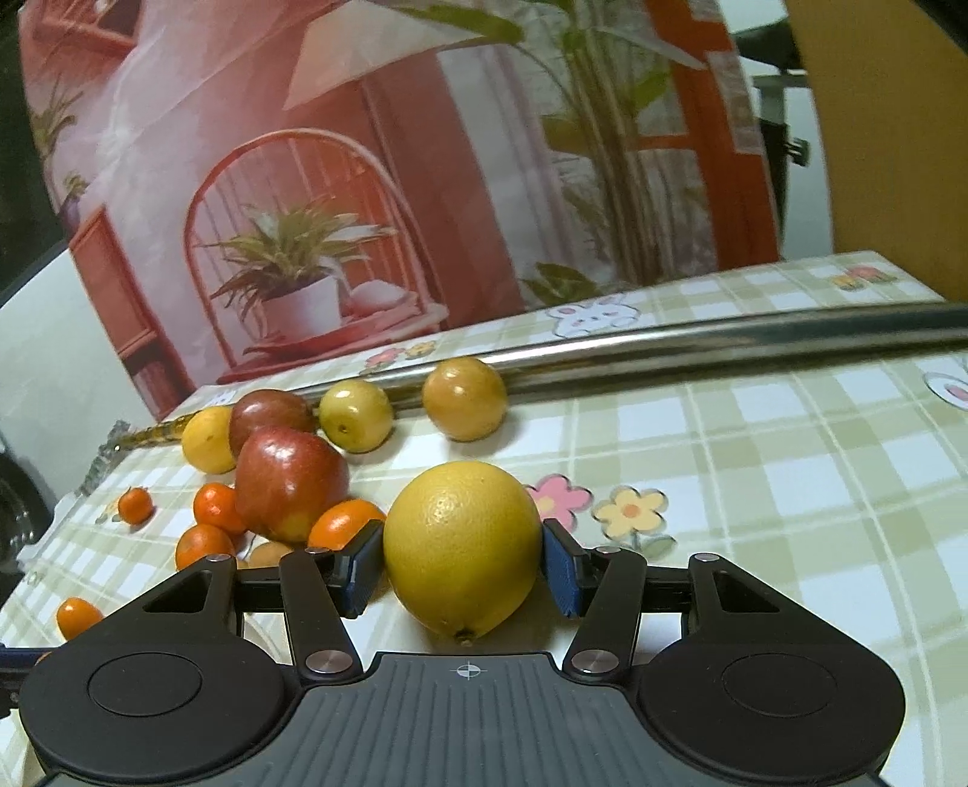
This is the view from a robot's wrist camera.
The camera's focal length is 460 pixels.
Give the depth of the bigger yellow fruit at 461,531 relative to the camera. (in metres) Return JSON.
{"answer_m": 0.118}

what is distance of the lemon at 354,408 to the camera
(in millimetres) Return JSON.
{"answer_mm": 273}

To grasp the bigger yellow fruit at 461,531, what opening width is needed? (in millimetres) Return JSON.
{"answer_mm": 49}

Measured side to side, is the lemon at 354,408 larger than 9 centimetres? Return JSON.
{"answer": false}

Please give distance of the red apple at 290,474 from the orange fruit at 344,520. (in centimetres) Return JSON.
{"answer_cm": 3.9}

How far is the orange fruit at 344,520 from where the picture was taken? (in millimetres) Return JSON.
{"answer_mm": 189}

